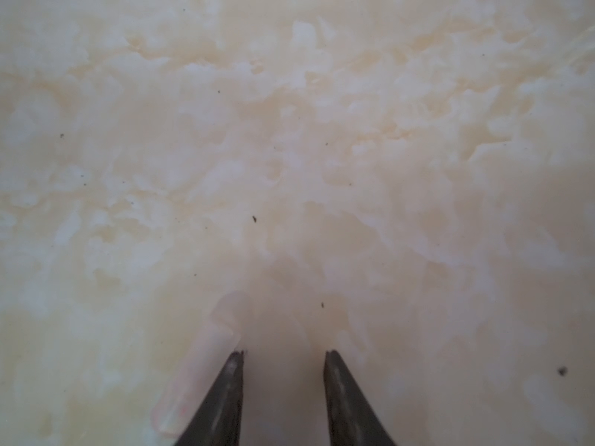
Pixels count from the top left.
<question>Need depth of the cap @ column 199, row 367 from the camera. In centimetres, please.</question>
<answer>~9.6 centimetres.</answer>
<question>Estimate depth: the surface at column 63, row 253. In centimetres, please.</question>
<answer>~10.1 centimetres.</answer>
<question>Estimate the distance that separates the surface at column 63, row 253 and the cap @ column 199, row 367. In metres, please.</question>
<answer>~0.074 metres.</answer>
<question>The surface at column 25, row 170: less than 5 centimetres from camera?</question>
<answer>No.</answer>
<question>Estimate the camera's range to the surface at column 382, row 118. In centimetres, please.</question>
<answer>~12.4 centimetres.</answer>
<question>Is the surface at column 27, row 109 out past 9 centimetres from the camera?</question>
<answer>Yes.</answer>
